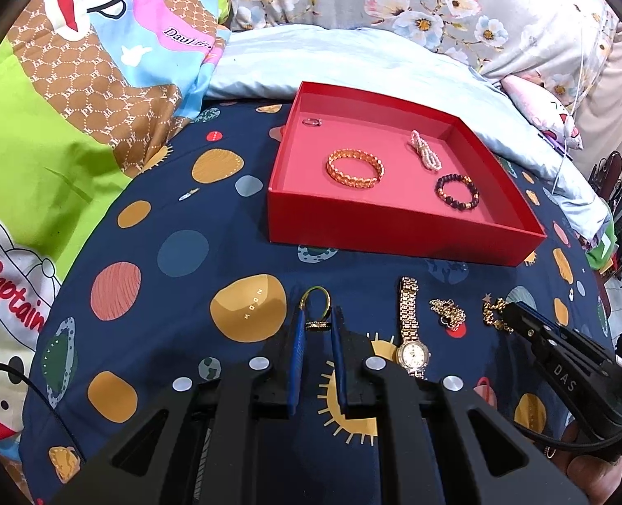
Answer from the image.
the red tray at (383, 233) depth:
16.8 centimetres
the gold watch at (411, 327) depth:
15.6 centimetres
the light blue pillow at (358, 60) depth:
47.1 centimetres
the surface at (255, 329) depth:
14.4 centimetres
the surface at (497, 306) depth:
17.1 centimetres
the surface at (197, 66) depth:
27.9 centimetres
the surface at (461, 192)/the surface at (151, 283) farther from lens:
the surface at (461, 192)
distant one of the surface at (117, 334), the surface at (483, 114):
the surface at (483, 114)
